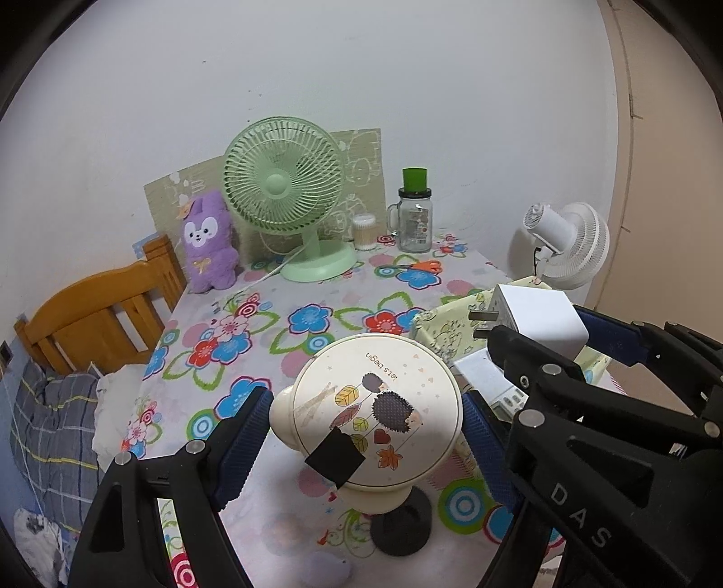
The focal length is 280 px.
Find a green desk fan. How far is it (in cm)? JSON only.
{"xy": [282, 168], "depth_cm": 37.4}
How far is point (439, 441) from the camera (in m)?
0.100
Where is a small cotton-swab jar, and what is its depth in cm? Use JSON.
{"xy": [362, 223], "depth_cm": 60.6}
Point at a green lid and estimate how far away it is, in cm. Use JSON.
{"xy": [415, 176], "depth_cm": 51.2}
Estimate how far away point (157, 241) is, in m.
0.515
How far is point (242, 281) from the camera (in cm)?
58.8
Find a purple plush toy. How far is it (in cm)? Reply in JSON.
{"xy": [212, 260], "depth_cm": 52.7}
